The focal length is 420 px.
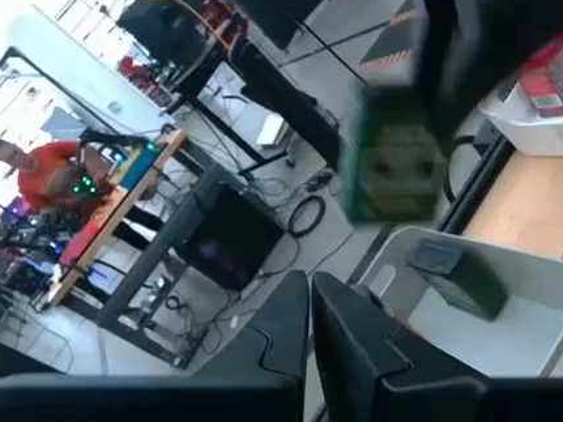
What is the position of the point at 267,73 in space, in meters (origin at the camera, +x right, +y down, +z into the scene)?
(-0.066, -0.607, 1.890)

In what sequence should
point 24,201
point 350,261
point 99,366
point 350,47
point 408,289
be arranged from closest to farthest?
point 408,289 < point 350,261 < point 24,201 < point 99,366 < point 350,47

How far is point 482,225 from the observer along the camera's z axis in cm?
47.4

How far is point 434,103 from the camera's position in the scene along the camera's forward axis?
223 millimetres

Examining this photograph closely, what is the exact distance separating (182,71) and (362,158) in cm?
293.4

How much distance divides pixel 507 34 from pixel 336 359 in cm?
17.5

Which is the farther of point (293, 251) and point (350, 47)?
point (350, 47)

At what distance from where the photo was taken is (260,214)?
2537 mm

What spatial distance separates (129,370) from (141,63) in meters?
2.378

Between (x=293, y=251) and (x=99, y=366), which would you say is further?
(x=99, y=366)

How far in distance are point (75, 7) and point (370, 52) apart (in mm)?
2359

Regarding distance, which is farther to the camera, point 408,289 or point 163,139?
point 163,139

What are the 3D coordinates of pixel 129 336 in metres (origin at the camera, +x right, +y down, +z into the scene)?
(-0.938, 0.775, 2.559)

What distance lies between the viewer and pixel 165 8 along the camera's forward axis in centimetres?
280.6

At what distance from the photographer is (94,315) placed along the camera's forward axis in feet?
7.954

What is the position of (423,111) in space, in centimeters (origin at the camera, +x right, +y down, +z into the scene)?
(7.5, -5.2, 22.6)

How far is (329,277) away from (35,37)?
12.757 ft

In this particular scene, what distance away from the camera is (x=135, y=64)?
3.398 metres

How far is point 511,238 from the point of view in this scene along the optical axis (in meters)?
0.438

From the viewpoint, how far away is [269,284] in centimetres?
235.1

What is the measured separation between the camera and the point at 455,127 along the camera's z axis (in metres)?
0.225

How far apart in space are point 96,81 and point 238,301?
2.202 m

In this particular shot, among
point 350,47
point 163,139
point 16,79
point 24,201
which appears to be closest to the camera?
point 163,139
